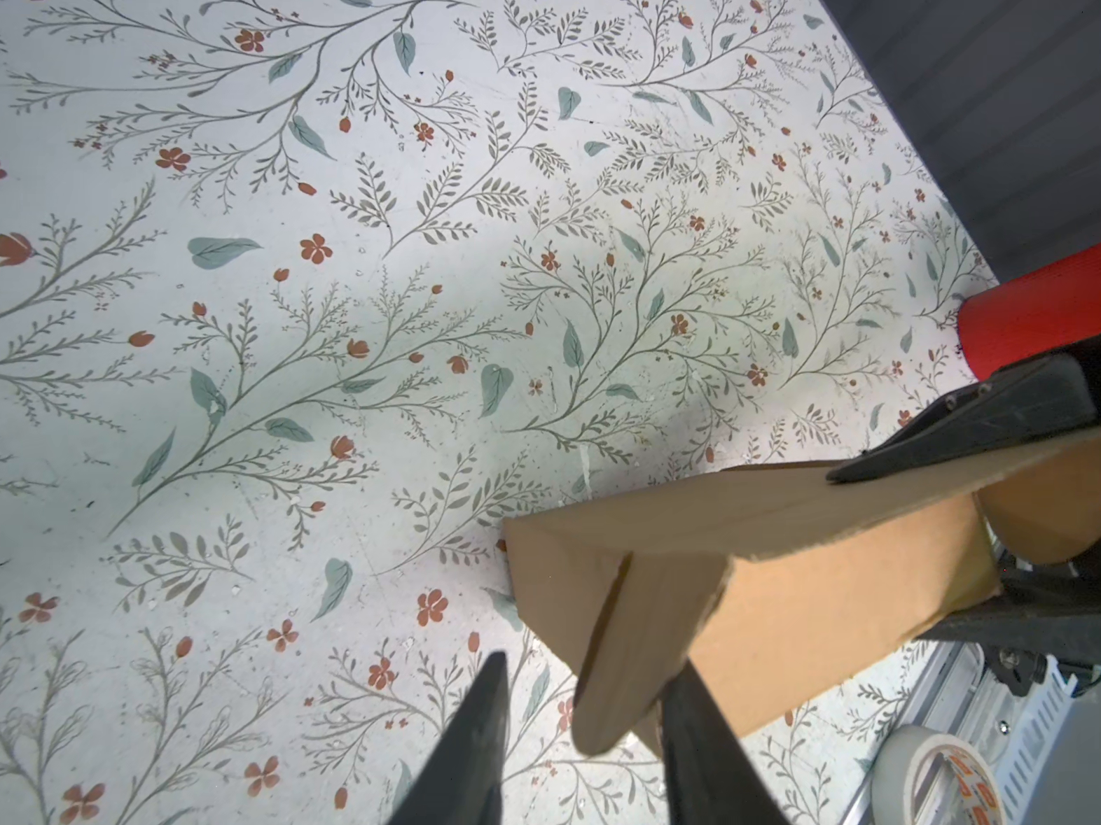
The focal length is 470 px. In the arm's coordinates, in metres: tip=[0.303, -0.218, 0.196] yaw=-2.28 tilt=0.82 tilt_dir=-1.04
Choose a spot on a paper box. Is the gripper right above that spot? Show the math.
Paper box: at (674, 566)
Spot straight below the gripper: (468, 607)
Error right in the picture ~ 0.021 m
Error up in the picture ~ 0.020 m
Picture right, in the arm's axes = (cos(yaw), sin(yaw)) = (cos(-2.28), sin(-2.28)) = (-0.651, -0.759)
Picture up, in the arm's axes = (-sin(yaw), cos(yaw)) = (0.759, -0.651)
Move = error right * picture right + error up * picture up = 0.021 * (-0.651, -0.759) + 0.020 * (0.759, -0.651) = (0.002, -0.029) m
Goal = tip + move = (0.303, -0.218) + (0.002, -0.029) = (0.305, -0.247) m
Length of the move = sqrt(0.002**2 + (-0.029)**2) = 0.029 m
Lined up (within 0.02 m)? 0.029 >= 0.02, so no
